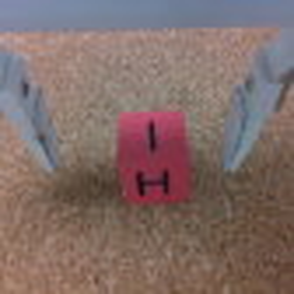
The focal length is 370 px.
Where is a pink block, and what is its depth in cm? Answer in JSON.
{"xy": [155, 159], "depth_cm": 16.2}
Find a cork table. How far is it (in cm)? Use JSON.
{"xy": [71, 246], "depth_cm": 18.6}
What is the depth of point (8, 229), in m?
0.195
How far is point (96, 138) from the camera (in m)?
0.235
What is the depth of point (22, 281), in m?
0.175
